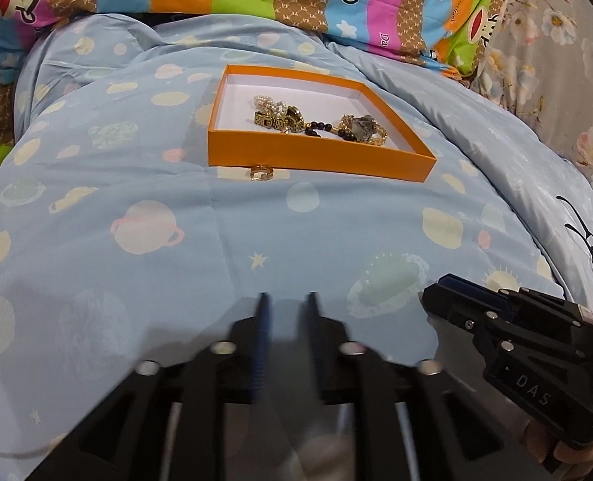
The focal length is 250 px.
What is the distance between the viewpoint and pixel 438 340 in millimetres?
130

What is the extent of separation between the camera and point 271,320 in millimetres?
122

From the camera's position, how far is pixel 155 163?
17.3 centimetres

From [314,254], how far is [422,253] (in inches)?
3.32

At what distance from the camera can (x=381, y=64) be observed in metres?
0.471

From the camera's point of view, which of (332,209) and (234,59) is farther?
(234,59)

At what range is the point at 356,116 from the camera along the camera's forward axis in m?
0.299

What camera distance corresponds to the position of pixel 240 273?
134 millimetres

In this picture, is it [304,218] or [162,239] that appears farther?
[304,218]

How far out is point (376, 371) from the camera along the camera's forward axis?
0.068 meters

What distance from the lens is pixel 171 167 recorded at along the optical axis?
0.568 ft

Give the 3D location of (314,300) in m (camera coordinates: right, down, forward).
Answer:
(0.009, 0.030, 0.122)

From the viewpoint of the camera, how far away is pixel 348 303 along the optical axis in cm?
13.5

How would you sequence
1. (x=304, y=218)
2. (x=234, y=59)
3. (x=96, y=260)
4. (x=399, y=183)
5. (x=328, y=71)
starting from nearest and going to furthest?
(x=96, y=260) < (x=304, y=218) < (x=399, y=183) < (x=234, y=59) < (x=328, y=71)

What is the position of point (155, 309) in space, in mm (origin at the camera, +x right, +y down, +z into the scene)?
(-71, 35, 111)

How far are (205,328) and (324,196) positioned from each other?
0.391 feet

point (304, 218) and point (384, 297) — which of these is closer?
point (384, 297)

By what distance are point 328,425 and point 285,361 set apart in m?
0.038

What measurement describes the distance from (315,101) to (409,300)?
0.274 metres

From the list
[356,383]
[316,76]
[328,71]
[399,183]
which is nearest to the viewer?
[356,383]

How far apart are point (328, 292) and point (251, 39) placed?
0.510 m

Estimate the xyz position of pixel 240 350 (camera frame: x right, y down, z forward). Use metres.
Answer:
(-0.018, 0.037, 0.078)

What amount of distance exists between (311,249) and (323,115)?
0.200 metres
